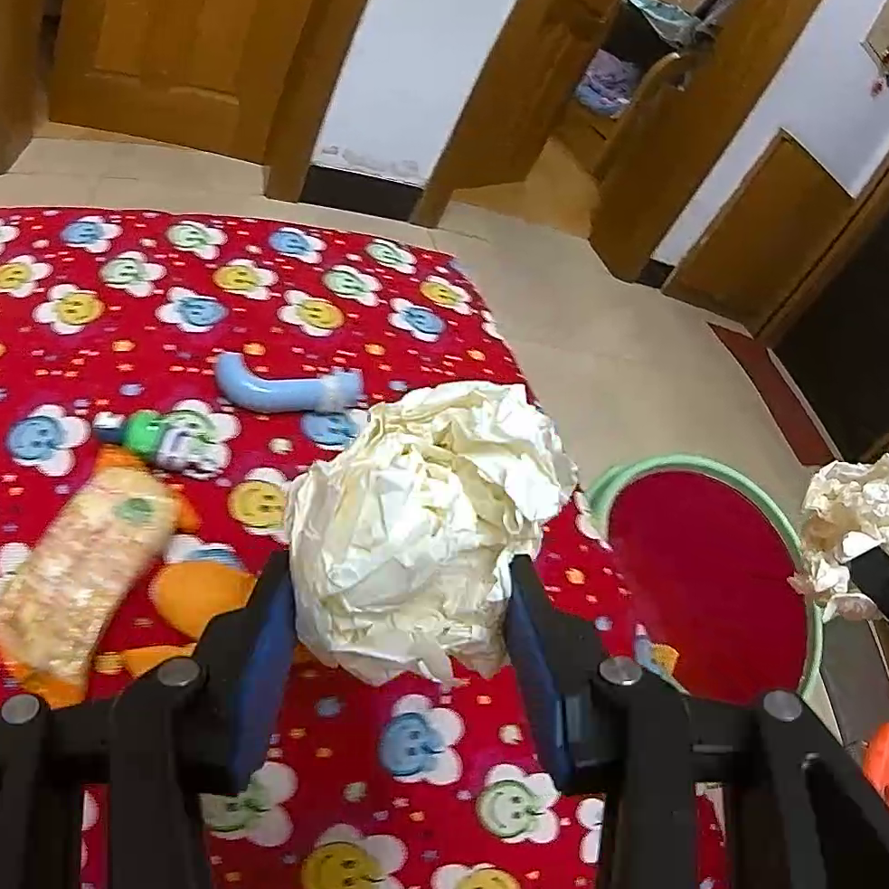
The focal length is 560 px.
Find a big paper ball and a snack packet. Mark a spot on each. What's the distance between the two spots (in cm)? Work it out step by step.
Big paper ball: pixel (429, 527), depth ≈ 9.7 cm
Snack packet: pixel (85, 572), depth ≈ 16.7 cm
Offset in the image plane ≈ 12.2 cm
Depth offset = 16.7 − 9.7 = 7.0 cm
Total distance = √(offset in the image plane² + depth offset²) = √(12.2² + 7.0²) = 14.1 cm
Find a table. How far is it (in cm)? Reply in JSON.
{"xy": [325, 839], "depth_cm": 15.4}
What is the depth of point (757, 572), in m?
0.419
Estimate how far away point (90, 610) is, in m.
0.161
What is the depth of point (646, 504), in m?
0.440
